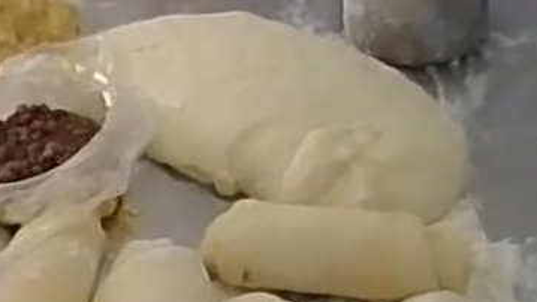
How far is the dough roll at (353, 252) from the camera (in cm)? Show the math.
Endpoints: (200, 243), (471, 267)
Physical span ≈ 19.0 cm
Span in the image = √((471 − 200)² + (267 − 243)²) = 272 px
Focal length ≈ 1030 px
Depth = focal length × physical span ÷ span in the image = 1030 × 19.0 ÷ 272 = 71.9 cm
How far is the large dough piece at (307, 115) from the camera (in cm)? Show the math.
Endpoints: (121, 78), (454, 118)
Physical span ≈ 28.3 cm
Span in the image = √((454 − 121)² + (118 − 78)²) = 335 px
Depth = focal length × physical span ÷ span in the image = 1030 × 28.3 ÷ 335 = 87.0 cm
